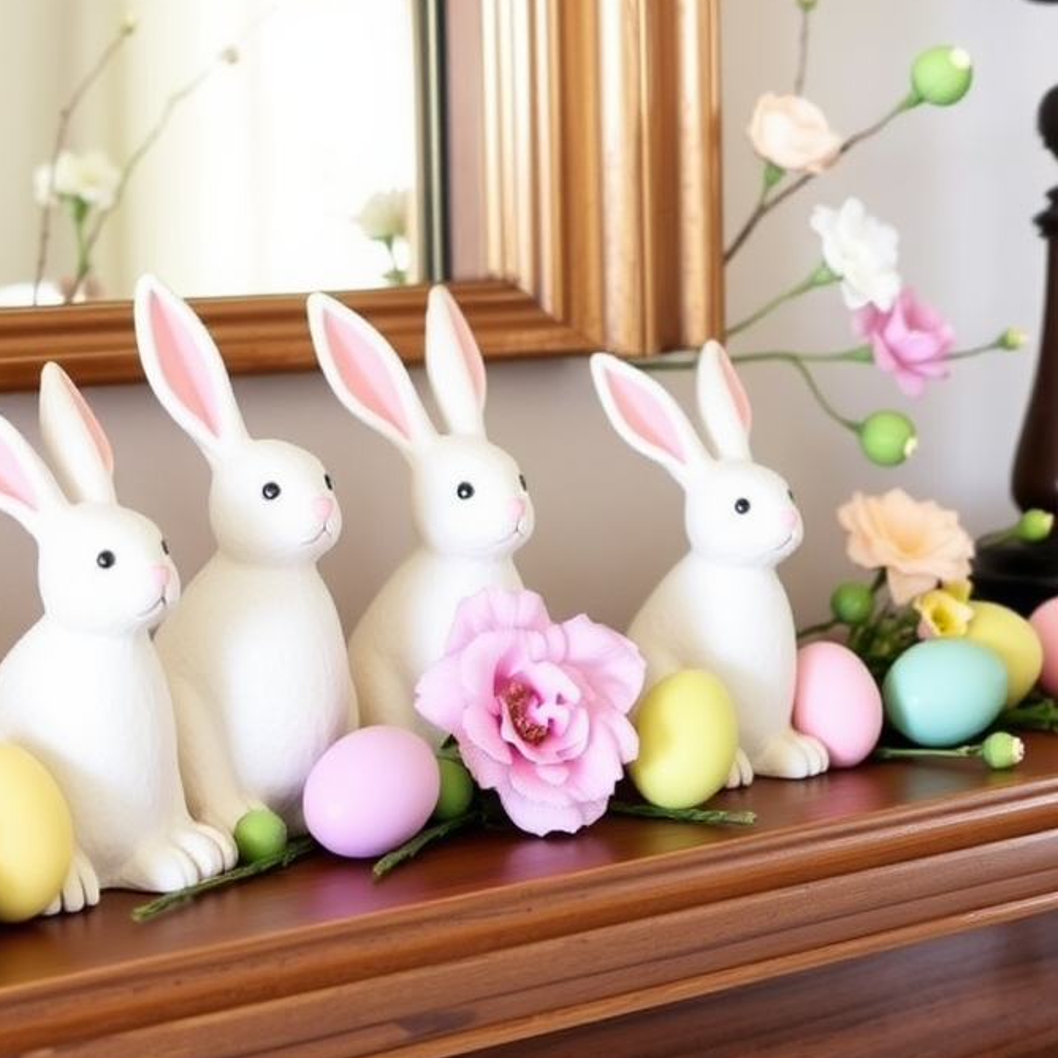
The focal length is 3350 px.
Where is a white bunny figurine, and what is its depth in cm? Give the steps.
Position in the image: (249, 591)
Endpoints: (149, 276), (285, 822)
Size in pixels = sqrt((285 - 149)^2 + (822 - 276)^2) = 563 px
Physical size ≈ 19.6 cm
Depth = focal length * physical size / size in pixels = 3350 * 19.6 / 563 = 116.6 cm
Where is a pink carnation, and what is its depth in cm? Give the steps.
Position in the image: (536, 707)
Endpoints: (469, 596), (599, 814)
Size in pixels = sqrt((599 - 469)^2 + (814 - 596)^2) = 254 px
Physical size ≈ 8.8 cm
Depth = focal length * physical size / size in pixels = 3350 * 8.8 / 254 = 116.1 cm
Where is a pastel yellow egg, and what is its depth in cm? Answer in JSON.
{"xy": [5, 829], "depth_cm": 106.3}
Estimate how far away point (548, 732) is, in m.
1.162
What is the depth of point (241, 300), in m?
1.347
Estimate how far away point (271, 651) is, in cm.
115.6
